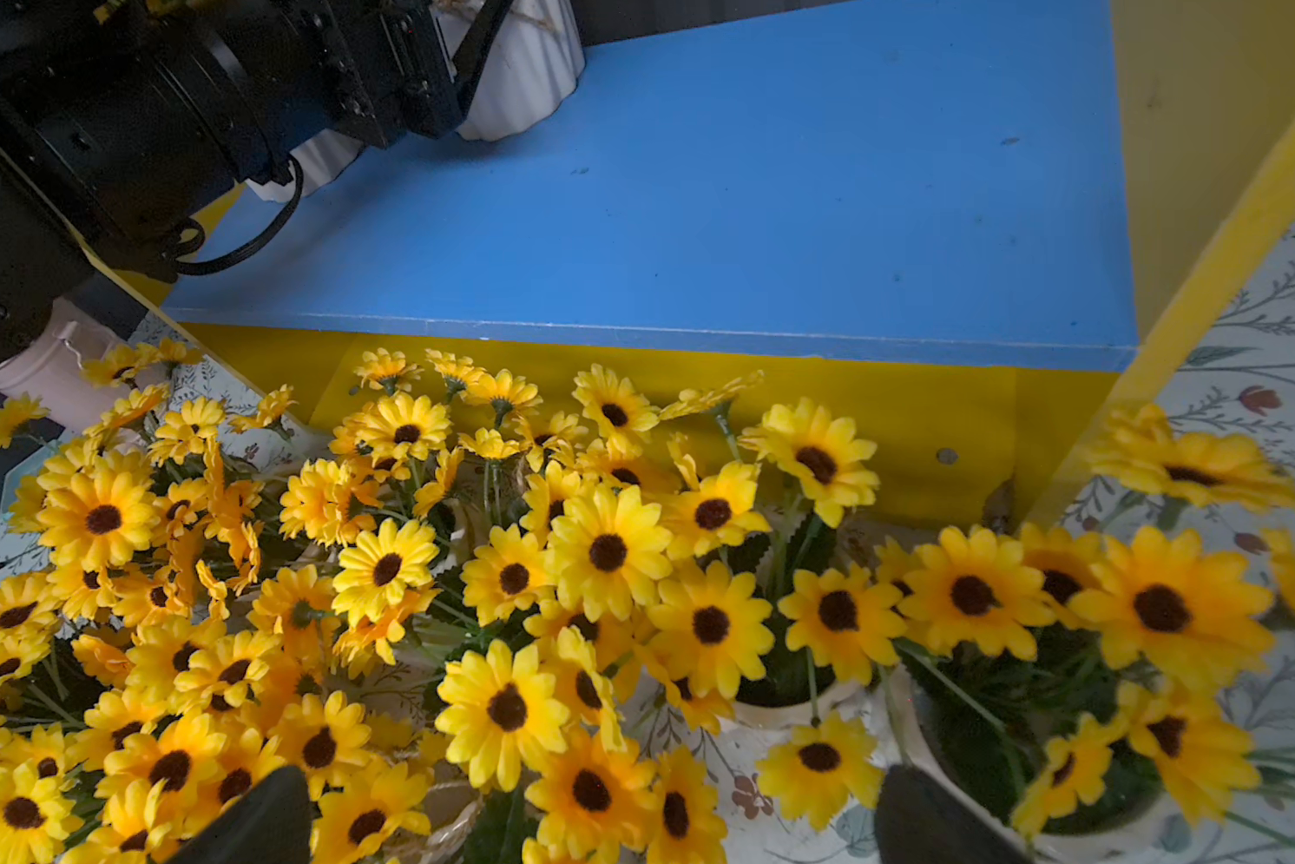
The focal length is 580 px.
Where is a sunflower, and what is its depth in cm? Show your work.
Position in the image: (1174, 611)
Endpoints: (1159, 669), (1196, 532)
Size in the image = √((1196 - 1159)² + (669 - 532)²) = 142 px
True size ≈ 3.3 cm
Depth = focal length × true size / size in the image = 580 × 3.3 / 142 = 13.5 cm
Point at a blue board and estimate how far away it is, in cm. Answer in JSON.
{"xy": [838, 181], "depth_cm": 24.3}
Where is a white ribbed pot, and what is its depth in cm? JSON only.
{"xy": [532, 69], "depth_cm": 31.7}
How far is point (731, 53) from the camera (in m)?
0.304
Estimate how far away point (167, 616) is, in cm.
25.1
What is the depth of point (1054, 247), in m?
0.199
